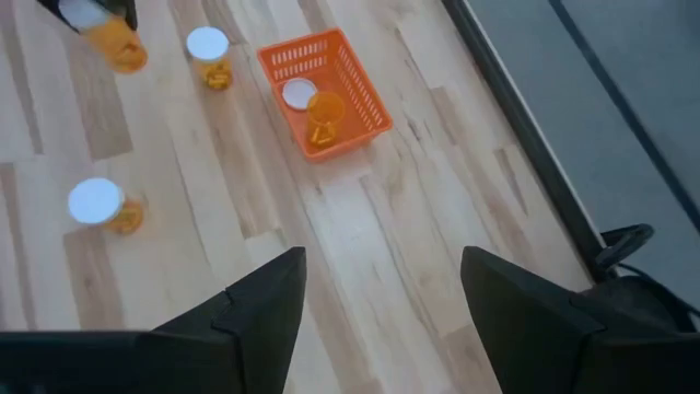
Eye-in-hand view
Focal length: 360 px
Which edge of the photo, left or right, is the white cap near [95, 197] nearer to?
Left.
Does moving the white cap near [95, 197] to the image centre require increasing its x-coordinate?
Yes.
